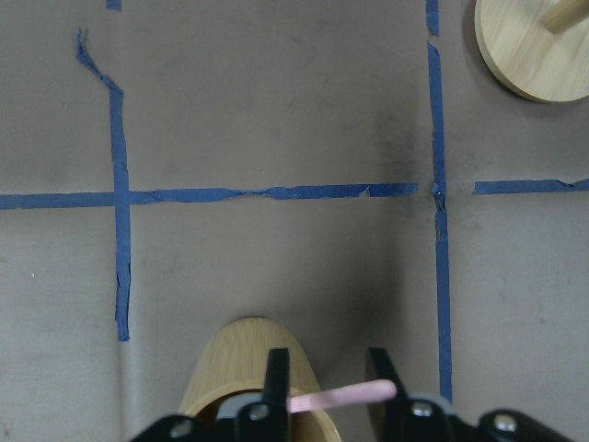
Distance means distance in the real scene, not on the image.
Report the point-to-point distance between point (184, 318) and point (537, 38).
34 cm

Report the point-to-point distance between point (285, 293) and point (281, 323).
2 cm

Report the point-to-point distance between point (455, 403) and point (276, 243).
19 cm

